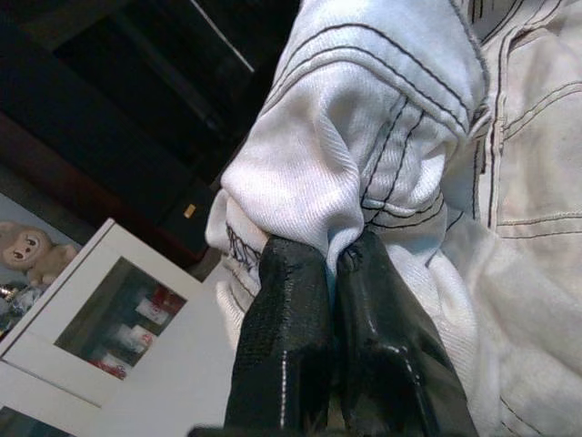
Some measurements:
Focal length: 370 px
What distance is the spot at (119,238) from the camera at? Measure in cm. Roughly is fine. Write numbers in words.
ninety-five centimetres
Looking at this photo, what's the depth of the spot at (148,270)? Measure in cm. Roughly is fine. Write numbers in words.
ninety-eight centimetres
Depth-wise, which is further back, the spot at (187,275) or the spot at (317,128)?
the spot at (187,275)
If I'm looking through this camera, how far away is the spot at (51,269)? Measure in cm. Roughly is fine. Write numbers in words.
one hundred eight centimetres
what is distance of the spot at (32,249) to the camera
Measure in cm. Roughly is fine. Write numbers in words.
one hundred five centimetres
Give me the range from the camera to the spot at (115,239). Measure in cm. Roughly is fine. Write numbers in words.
ninety-five centimetres
